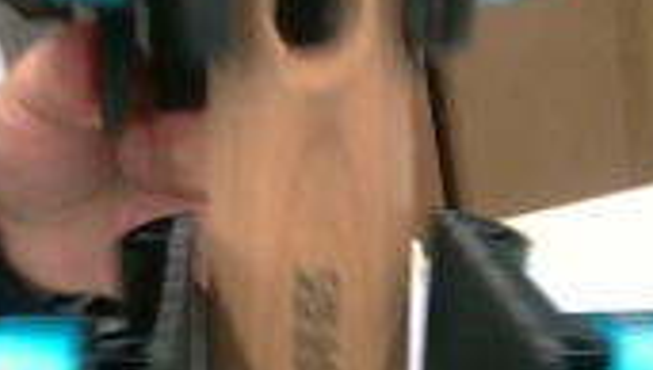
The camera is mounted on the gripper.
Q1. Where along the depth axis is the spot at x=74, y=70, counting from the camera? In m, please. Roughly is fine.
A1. about 0.19 m

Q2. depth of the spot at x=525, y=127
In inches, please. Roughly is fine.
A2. about 78 in

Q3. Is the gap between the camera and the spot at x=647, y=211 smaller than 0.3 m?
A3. nope

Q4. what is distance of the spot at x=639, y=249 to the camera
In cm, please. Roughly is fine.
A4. about 53 cm

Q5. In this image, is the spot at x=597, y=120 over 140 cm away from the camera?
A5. yep

